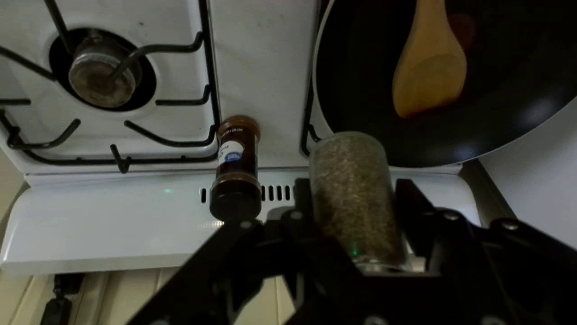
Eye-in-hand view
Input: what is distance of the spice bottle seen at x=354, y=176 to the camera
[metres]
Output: Somewhere near 0.155 m.
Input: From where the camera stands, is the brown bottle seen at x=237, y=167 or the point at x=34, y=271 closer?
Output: The closer one is the brown bottle seen at x=237, y=167.
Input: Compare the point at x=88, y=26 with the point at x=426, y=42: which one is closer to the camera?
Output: That would be the point at x=426, y=42.
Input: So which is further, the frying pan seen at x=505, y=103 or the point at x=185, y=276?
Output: The frying pan seen at x=505, y=103.
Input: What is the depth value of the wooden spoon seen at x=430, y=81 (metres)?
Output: I'd estimate 0.316 m.
